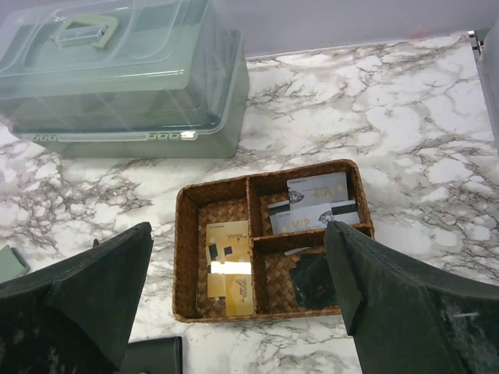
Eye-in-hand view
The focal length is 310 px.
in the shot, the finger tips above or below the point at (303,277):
above
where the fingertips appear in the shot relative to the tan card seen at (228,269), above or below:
above
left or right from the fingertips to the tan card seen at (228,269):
left
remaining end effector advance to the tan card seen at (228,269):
0.126 m
